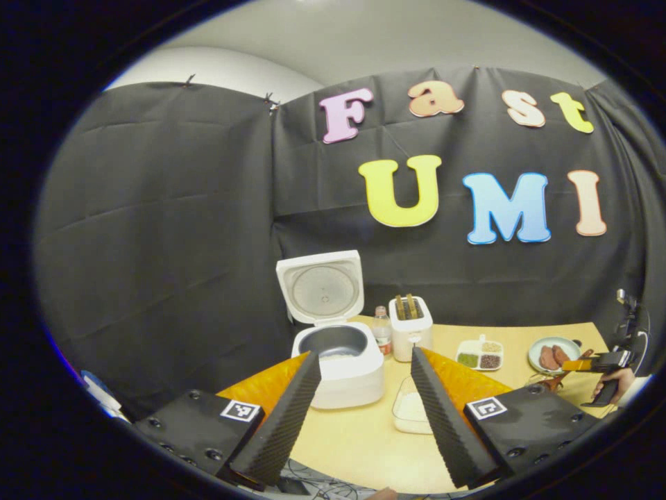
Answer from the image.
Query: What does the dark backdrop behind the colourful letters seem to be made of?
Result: It seems to be made of black fabric.
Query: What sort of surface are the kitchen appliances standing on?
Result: A light wooden table
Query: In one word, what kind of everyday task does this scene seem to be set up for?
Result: Cooking
Query: Nearer to camera: the white toaster at (x=409, y=326), or the white rice cooker at (x=337, y=361)?
Result: The white rice cooker.
